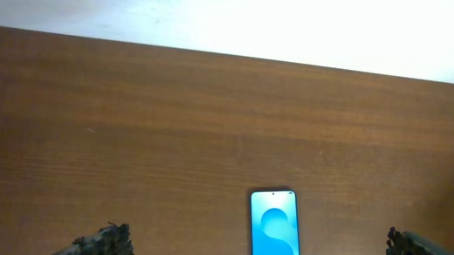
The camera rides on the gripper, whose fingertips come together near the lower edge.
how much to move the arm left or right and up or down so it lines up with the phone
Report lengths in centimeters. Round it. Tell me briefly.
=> Roughly 2 cm right and 26 cm down.
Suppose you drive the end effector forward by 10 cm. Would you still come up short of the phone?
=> yes
